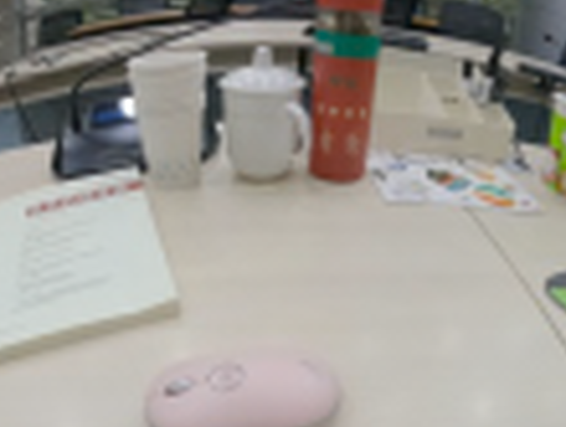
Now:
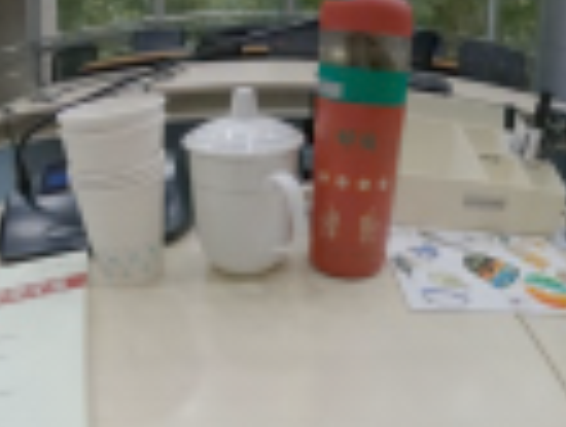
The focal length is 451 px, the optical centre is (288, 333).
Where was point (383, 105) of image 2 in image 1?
[362, 59]
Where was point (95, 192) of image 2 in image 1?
[154, 119]
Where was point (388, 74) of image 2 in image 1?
[366, 38]
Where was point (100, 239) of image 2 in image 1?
[156, 153]
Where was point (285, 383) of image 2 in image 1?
[299, 240]
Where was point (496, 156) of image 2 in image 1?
[455, 99]
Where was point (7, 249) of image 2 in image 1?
[65, 169]
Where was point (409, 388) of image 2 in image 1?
[384, 244]
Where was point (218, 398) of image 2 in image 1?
[254, 248]
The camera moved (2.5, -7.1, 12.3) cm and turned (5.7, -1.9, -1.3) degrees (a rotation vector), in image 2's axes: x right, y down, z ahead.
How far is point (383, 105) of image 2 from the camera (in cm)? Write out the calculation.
In image 1: (362, 59)
Lens distortion: too large to triangulate
Estimated depth ~ 27.3 cm
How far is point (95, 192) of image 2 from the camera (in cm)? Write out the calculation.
In image 1: (154, 119)
Lens distortion: too large to triangulate
Estimated depth ~ 28.3 cm
